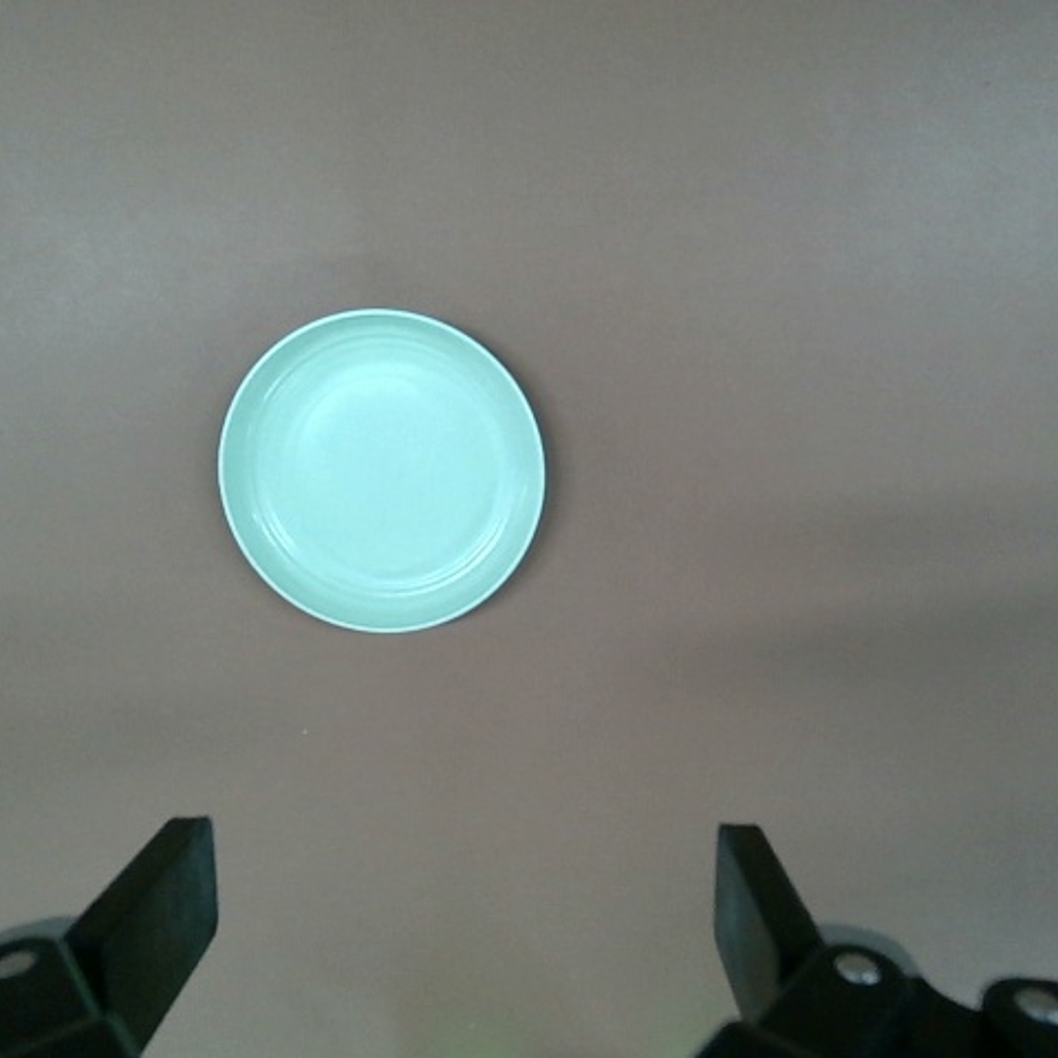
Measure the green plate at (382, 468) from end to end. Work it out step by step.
Real span: about 19.9 cm
Edges: (219, 470), (545, 470)
Span in the image = 545 - 219 = 326 px
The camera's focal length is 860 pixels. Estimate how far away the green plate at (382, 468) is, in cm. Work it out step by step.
Distance from the camera = focal length * real span / span in the image = 860 * 19.9 / 326 = 52.5 cm
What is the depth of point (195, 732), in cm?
58.2
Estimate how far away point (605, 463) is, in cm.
54.1
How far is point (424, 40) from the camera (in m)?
0.491
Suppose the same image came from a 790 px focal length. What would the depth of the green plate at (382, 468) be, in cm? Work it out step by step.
Distance from the camera = focal length * real span / span in the image = 790 * 19.9 / 326 = 48.2 cm
